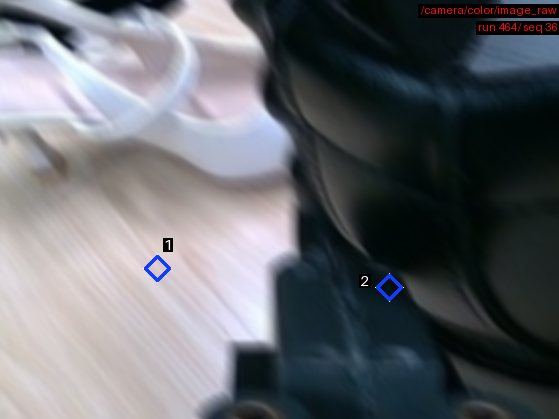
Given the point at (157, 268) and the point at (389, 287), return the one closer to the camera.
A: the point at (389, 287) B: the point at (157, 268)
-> A
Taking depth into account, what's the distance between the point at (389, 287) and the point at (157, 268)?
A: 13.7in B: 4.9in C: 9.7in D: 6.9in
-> C
